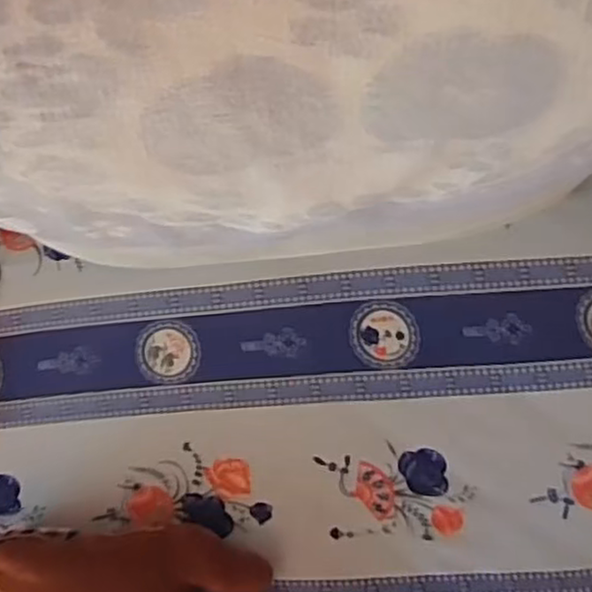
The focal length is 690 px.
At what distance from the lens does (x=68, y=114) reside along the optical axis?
0.450 metres

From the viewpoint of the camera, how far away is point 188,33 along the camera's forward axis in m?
0.416

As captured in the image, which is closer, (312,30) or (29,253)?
(312,30)

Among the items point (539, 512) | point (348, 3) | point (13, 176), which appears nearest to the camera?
point (348, 3)

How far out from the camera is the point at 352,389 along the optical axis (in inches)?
35.01

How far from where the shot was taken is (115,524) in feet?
3.047

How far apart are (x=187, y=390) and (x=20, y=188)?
1.418ft

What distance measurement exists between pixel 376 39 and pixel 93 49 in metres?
0.177

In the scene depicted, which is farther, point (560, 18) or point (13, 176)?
point (13, 176)

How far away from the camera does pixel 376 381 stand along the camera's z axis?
887mm

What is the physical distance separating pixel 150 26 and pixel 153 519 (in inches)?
27.39

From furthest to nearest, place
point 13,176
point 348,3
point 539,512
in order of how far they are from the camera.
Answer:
point 539,512 > point 13,176 > point 348,3

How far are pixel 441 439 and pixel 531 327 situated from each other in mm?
177

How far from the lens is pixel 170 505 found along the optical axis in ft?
3.017

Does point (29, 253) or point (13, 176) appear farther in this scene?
point (29, 253)

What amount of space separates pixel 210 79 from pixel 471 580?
71.9 centimetres

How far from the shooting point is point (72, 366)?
0.928 meters

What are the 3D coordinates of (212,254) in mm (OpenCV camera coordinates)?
(-96, -47, 787)

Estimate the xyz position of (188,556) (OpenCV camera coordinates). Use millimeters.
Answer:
(-131, 314, 848)

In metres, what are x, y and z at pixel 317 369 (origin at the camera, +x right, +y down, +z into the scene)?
(0.026, 0.093, 0.892)

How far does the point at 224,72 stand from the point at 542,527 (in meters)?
0.704

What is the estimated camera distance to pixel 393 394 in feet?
2.908

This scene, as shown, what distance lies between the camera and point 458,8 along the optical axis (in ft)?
1.373
